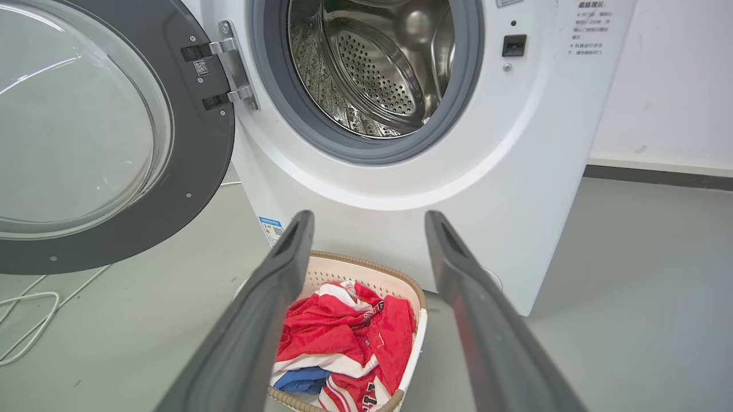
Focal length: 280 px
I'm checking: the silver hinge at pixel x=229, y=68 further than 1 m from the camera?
Nope.

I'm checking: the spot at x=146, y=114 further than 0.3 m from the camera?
Yep.

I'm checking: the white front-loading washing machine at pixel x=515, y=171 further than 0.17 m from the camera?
Yep.

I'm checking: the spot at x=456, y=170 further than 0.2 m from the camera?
Yep.

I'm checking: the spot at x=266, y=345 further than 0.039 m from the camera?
Yep.

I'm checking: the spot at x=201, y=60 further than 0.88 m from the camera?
Nope.

